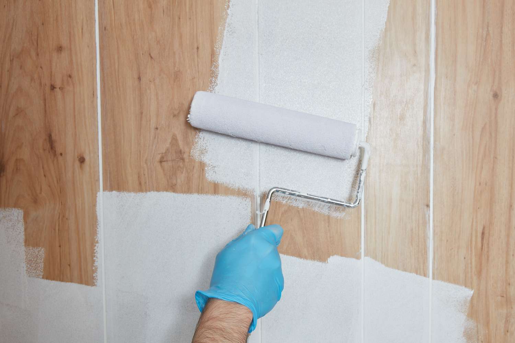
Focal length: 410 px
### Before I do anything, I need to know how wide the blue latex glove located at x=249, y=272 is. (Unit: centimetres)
10.4 centimetres

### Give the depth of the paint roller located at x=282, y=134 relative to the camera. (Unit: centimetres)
58.6 centimetres

